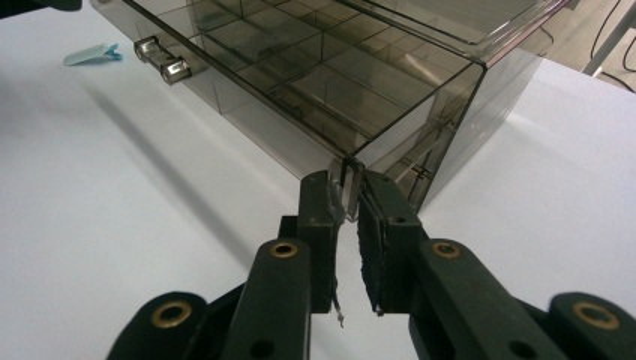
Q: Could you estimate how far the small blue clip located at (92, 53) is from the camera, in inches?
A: Approx. 12in
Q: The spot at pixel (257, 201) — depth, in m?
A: Approx. 0.21m
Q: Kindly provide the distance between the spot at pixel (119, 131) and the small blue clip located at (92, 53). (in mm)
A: Approx. 112mm
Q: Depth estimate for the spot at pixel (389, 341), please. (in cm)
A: Approx. 16cm
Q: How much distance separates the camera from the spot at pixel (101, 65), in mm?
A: Approx. 296mm
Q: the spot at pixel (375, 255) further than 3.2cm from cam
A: Yes
